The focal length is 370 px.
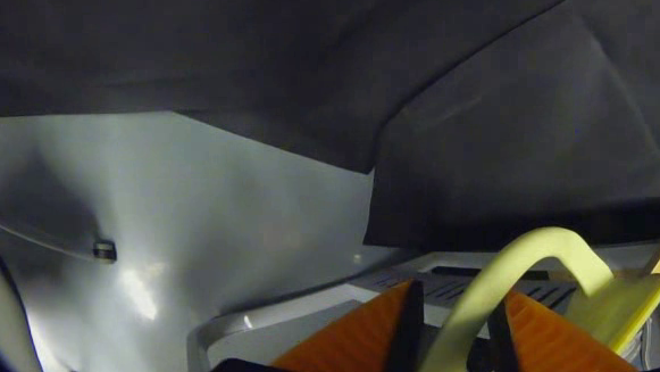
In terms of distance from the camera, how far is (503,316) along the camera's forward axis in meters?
0.117

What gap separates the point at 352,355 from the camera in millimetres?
102

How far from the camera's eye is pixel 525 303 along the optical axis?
0.122m

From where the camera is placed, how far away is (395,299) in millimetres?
138

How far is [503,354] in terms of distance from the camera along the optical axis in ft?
0.311

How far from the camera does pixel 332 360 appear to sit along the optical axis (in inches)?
3.95

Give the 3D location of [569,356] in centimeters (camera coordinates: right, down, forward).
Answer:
(6.4, 6.2, 8.1)

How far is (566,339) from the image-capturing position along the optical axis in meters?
0.090

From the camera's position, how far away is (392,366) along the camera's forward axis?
94 mm

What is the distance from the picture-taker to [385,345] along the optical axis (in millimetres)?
106
